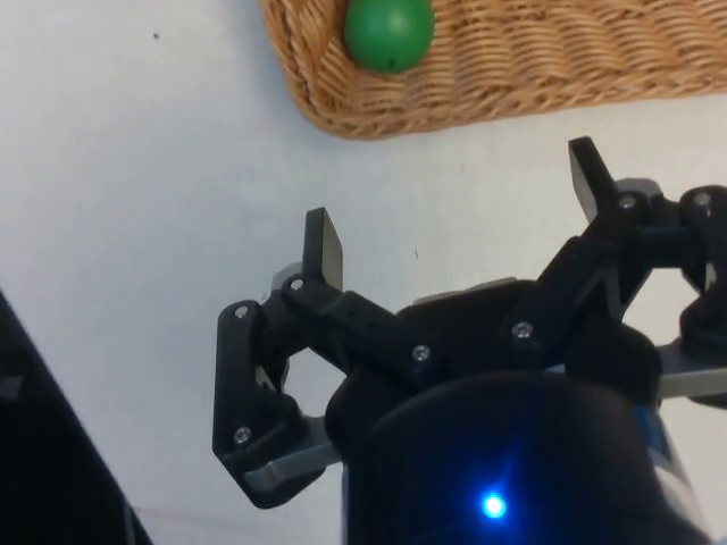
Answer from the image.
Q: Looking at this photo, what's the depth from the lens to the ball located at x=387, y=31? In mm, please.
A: 331 mm.
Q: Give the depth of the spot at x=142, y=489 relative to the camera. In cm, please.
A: 61.6 cm.
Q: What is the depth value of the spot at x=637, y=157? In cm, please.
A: 41.7 cm.
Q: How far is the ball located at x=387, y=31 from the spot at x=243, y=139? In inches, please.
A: 4.8 in.
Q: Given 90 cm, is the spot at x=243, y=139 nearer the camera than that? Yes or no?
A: Yes.
